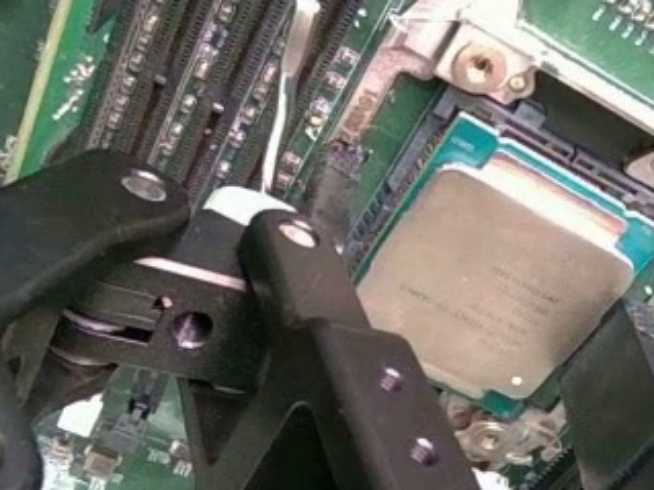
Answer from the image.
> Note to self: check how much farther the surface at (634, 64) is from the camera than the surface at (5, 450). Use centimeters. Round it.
7 cm
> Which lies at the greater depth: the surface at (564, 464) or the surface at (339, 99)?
the surface at (564, 464)
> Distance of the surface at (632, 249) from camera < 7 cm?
no
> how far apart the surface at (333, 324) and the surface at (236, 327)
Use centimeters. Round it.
2 cm
